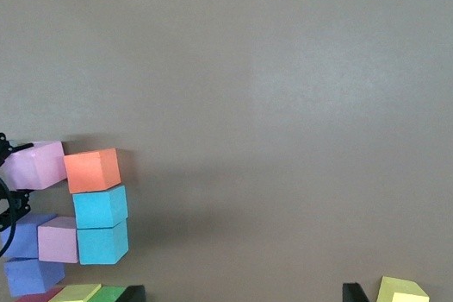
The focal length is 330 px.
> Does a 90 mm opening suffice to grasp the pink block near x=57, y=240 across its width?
yes
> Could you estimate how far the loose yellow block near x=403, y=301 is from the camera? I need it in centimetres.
56.1
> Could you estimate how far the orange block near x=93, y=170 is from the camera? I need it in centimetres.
53.0
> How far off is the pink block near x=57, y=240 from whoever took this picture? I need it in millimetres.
548
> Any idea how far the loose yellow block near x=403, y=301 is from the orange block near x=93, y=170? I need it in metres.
0.556
